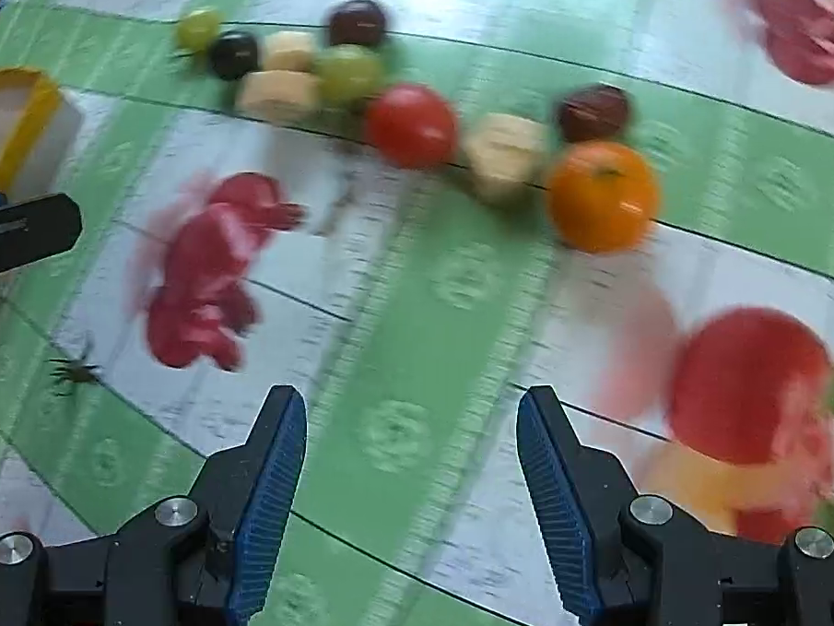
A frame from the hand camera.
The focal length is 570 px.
### Suppose the camera were aimed squarely at the orange at pixel x=599, y=188. Which way, right or left, should it pan to center the green fruit at pixel x=348, y=71?
left

### If a visual-servo error is the red tomato at pixel x=409, y=121's pixel position minus the orange at pixel x=599, y=188's, does the x part of that error point left or right?
left

### Picture a shutter sliding down over the image from the top. Which gets covered first: the orange at pixel x=599, y=188 or the green fruit at pixel x=348, y=71?
the green fruit

